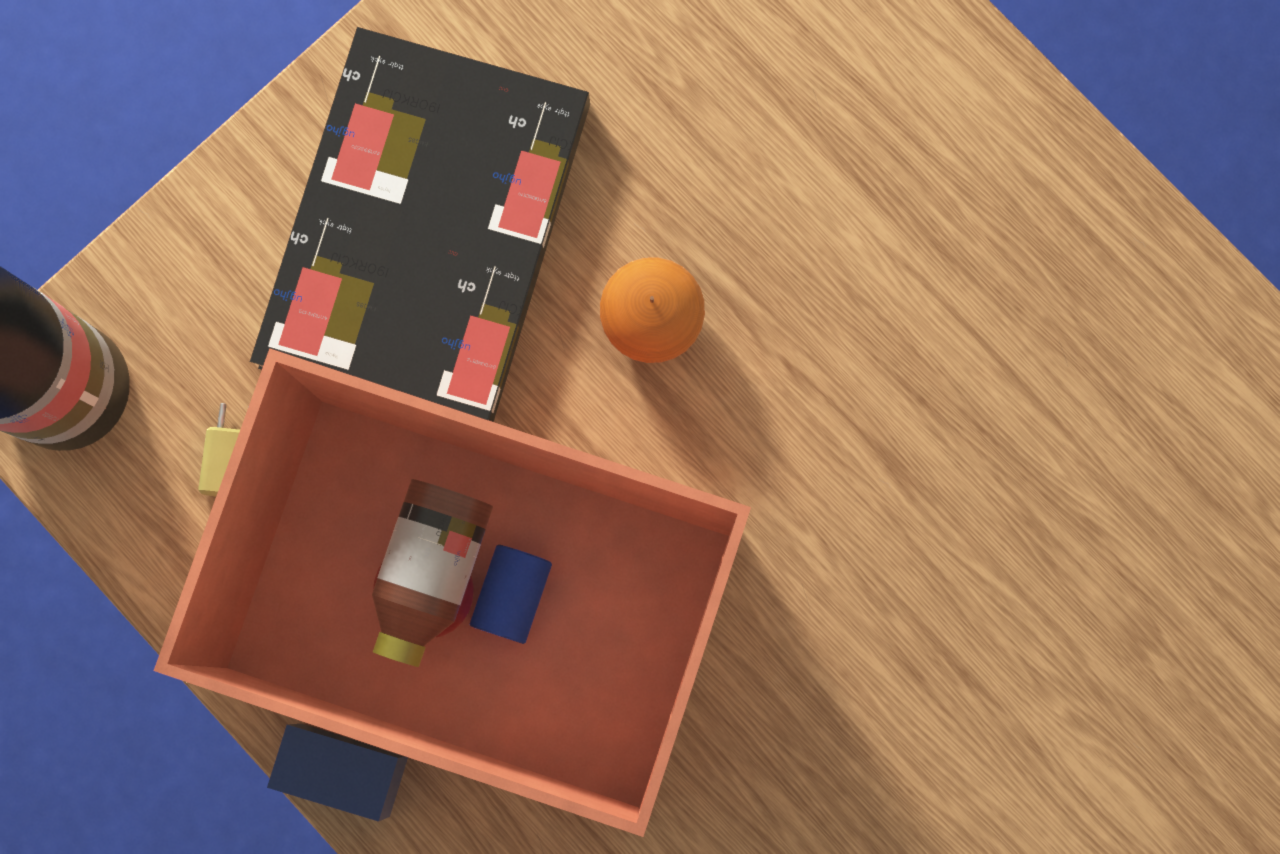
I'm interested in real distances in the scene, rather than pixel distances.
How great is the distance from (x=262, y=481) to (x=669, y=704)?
0.30 meters

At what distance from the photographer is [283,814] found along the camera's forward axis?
214.8cm

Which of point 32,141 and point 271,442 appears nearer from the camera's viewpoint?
point 271,442

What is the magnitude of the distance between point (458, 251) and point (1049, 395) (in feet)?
1.34

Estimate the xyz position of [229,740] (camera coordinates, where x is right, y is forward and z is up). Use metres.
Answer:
(-0.428, 2.159, -0.327)

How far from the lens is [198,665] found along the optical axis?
1284mm

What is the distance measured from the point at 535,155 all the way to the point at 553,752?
0.40 metres

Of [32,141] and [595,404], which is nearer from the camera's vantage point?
[595,404]

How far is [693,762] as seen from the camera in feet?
4.46

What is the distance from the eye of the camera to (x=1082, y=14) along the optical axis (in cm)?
224.9

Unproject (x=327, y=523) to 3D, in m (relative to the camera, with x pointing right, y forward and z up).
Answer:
(-0.208, 1.381, -0.064)

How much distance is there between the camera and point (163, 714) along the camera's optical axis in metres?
2.16

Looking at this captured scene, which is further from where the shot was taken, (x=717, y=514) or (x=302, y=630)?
(x=302, y=630)

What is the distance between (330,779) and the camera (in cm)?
130.9

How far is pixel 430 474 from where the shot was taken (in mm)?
1385

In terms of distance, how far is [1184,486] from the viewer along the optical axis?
1.38 meters

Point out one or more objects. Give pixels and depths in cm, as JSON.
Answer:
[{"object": "cylinder", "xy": [510, 594], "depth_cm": 133.5}, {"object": "bottle", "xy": [426, 568], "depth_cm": 125.8}]

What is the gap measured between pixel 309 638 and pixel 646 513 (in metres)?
0.24
